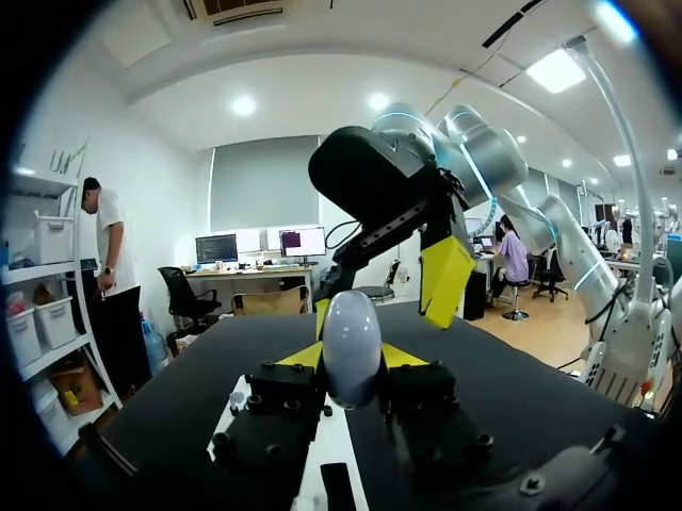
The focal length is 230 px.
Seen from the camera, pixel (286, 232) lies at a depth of 2.61 m.
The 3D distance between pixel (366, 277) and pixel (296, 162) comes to 1.81 m.
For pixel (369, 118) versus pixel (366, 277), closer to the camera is pixel (369, 118).
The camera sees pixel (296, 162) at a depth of 2.75 m.
